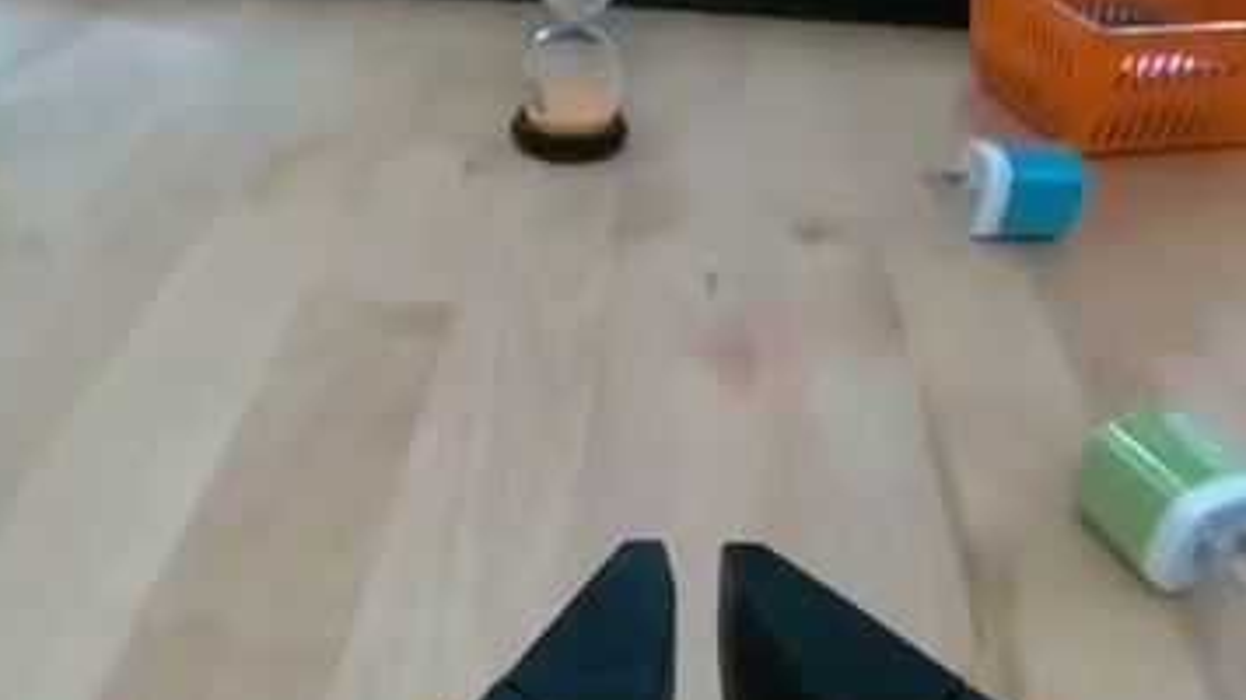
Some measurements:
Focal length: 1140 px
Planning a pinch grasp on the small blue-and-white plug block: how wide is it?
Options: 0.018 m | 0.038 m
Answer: 0.038 m
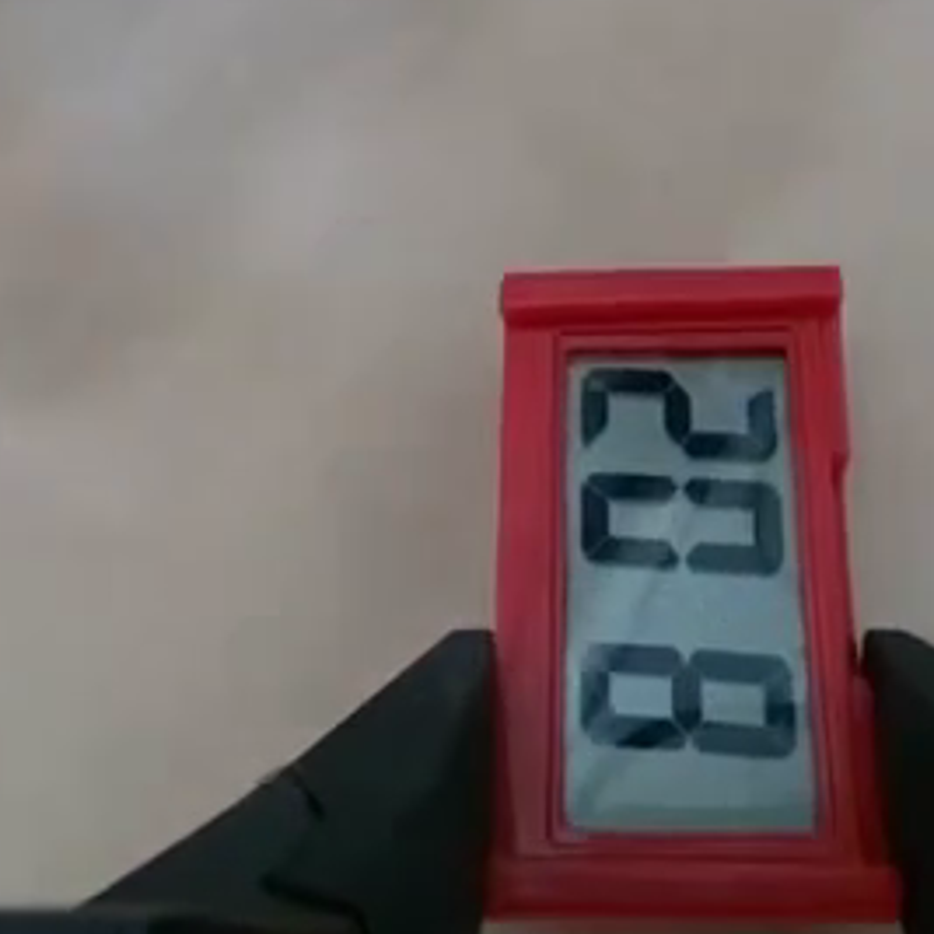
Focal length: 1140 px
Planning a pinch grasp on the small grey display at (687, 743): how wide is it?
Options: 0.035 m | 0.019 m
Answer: 0.019 m
